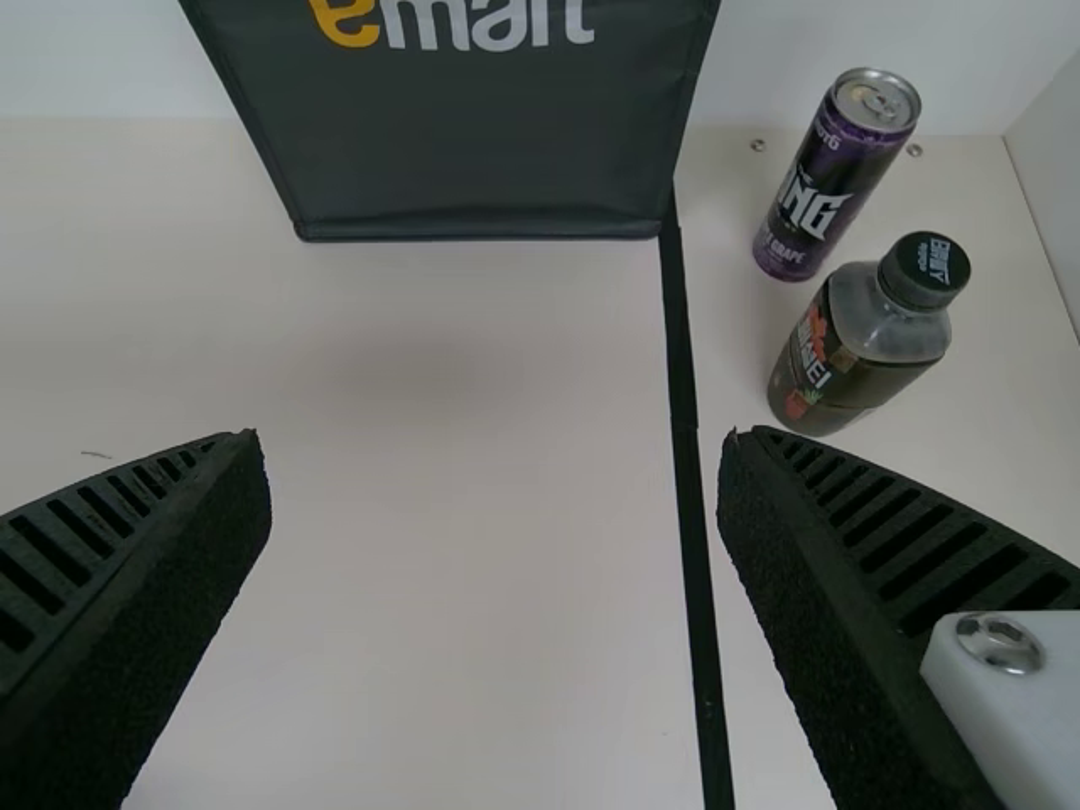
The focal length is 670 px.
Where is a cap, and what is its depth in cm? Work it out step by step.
Position in the image: (923, 270)
Opposite edges: (896, 299), (954, 242)
Size in pixels = √((954 - 896)² + (299 - 242)²) = 81 px
Actual size ≈ 4.2 cm
Depth = focal length · actual size / size in pixels = 670 · 4.2 / 81 = 34.7 cm
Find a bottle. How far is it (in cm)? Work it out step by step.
Position in the image: (874, 328)
Opposite edges: (827, 279), (908, 383)
Size in pixels = √((908 - 827)² + (383 - 279)²) = 132 px
Actual size ≈ 7.5 cm
Depth = focal length · actual size / size in pixels = 670 · 7.5 / 132 = 38.1 cm
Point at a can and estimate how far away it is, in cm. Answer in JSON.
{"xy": [868, 113], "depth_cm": 39.3}
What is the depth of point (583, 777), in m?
0.376
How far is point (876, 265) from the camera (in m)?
0.368
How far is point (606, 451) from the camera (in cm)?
46.0
